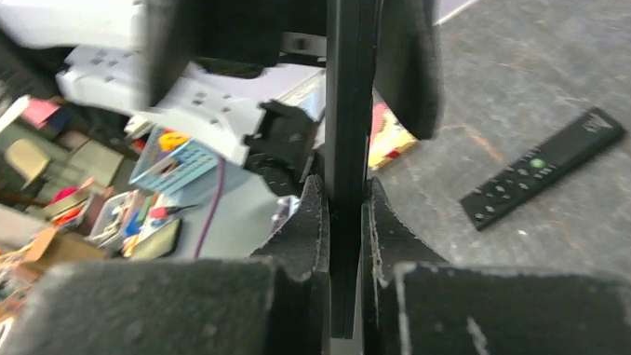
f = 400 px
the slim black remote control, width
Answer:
~3.6 centimetres
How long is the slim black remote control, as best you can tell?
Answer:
~14.9 centimetres
